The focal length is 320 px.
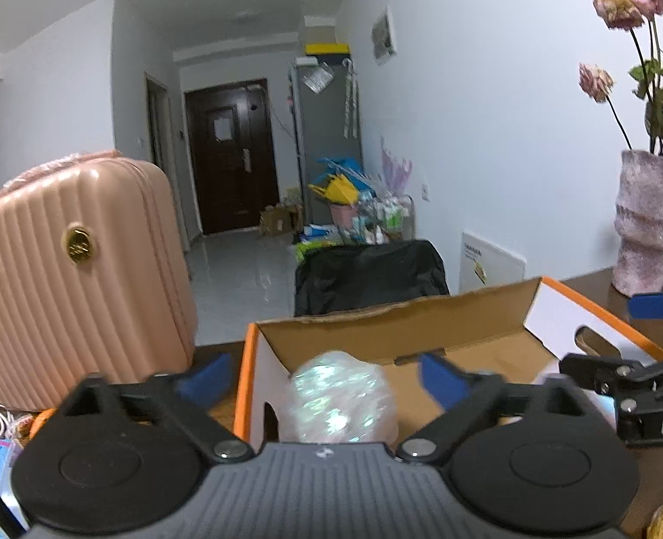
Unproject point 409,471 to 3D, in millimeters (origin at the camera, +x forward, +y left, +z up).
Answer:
(52, -15, -39)

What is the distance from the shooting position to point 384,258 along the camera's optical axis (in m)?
1.052

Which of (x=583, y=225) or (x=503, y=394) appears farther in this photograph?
(x=583, y=225)

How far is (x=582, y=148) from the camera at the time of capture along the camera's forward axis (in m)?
0.620

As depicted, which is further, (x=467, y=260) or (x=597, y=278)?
(x=467, y=260)

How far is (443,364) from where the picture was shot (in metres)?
0.121

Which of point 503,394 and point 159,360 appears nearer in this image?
point 503,394

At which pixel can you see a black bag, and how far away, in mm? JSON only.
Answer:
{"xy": [370, 276], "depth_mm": 1060}

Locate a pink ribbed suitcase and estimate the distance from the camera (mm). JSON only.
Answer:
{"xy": [83, 281], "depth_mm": 191}

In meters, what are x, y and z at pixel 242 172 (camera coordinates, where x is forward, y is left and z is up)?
(4.224, 1.226, 1.350)

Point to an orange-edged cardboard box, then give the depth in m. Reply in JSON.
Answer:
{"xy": [392, 315], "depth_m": 0.300}

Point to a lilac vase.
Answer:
[642, 236]

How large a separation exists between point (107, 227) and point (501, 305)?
0.375 meters

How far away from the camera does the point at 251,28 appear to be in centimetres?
303.7

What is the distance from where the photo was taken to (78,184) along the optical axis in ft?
0.557

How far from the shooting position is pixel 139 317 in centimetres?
21.5

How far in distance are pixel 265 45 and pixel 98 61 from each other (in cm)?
242.2

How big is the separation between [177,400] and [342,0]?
3.430 meters

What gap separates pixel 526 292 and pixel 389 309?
170 millimetres

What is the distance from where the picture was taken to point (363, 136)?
257.4 centimetres

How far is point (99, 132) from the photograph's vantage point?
5.899 feet
